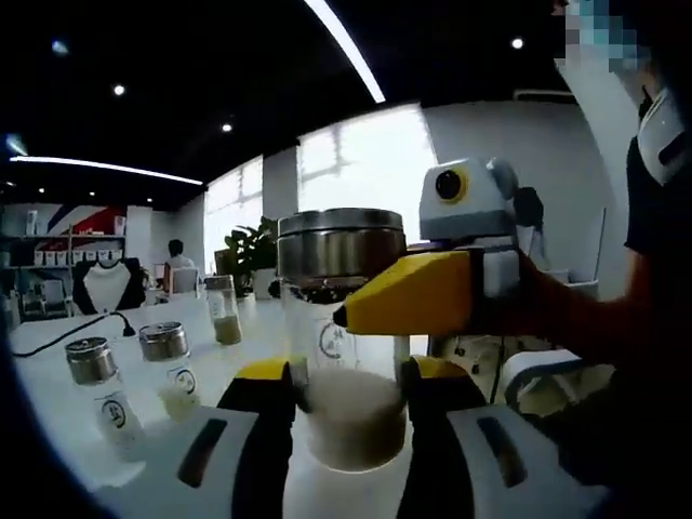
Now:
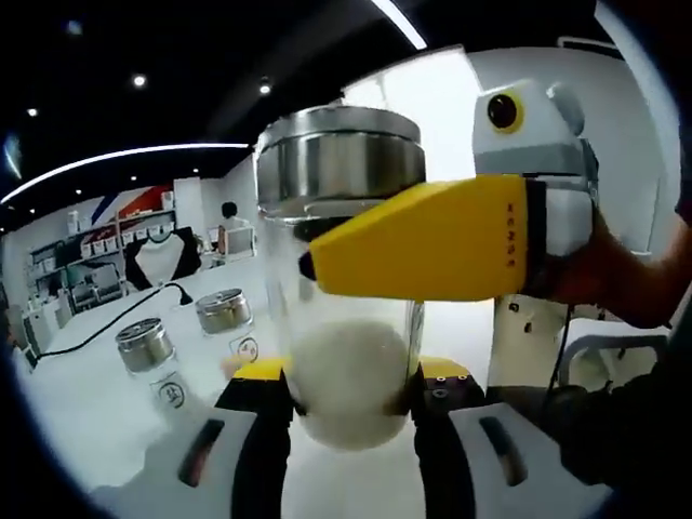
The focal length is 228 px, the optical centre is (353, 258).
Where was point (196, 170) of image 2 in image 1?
[150, 200]
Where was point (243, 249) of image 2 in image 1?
[187, 290]
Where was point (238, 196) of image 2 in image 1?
[186, 234]
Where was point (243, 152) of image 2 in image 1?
[196, 190]
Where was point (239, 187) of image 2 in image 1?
[188, 225]
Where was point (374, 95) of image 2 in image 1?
[329, 146]
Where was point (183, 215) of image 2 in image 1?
[132, 244]
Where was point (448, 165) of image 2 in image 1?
hidden
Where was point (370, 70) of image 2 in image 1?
[331, 121]
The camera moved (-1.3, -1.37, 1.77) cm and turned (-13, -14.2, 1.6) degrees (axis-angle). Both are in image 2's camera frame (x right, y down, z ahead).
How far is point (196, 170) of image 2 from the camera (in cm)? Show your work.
In image 1: (150, 200)
Lens distortion: too large to triangulate
Depth ≈ 402.1 cm
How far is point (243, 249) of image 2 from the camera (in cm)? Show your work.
In image 1: (187, 290)
Lens distortion: too large to triangulate
Depth ≈ 241.8 cm
